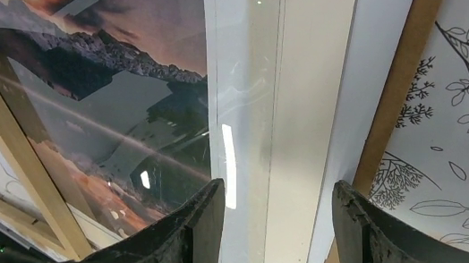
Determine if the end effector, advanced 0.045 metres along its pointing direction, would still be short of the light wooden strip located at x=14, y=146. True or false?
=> true
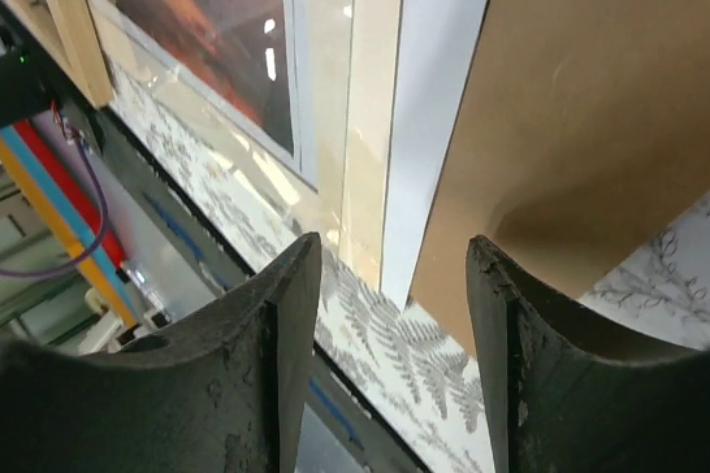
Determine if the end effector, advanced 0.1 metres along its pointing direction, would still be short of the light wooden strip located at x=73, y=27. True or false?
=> true
